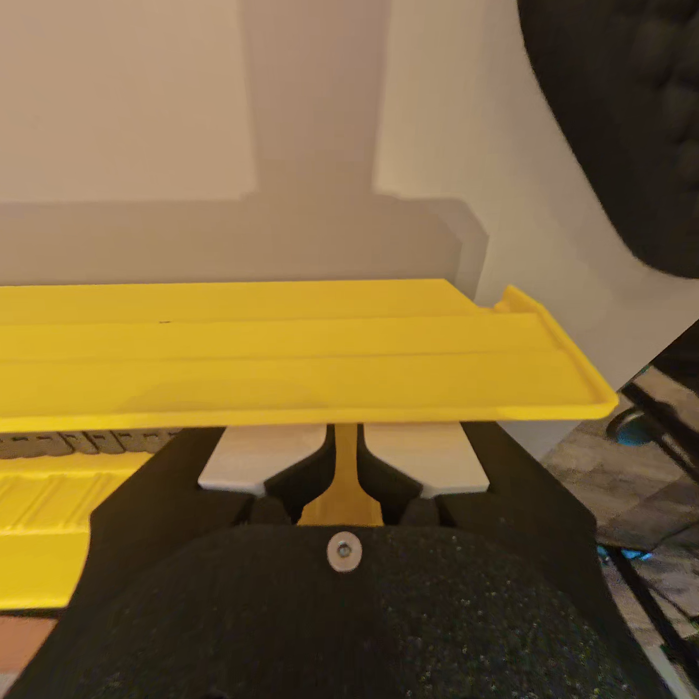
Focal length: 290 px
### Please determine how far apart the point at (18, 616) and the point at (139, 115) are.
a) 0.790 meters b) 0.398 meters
b) 0.398 meters

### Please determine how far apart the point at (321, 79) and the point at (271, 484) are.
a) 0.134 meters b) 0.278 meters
a) 0.134 meters

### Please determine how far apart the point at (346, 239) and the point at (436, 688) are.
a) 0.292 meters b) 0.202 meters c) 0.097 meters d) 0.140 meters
d) 0.140 meters

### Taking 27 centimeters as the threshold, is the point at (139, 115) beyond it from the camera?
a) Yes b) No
b) No

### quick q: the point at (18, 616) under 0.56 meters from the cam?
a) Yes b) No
a) Yes

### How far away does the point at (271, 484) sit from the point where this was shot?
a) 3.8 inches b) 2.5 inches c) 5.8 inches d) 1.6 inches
b) 2.5 inches

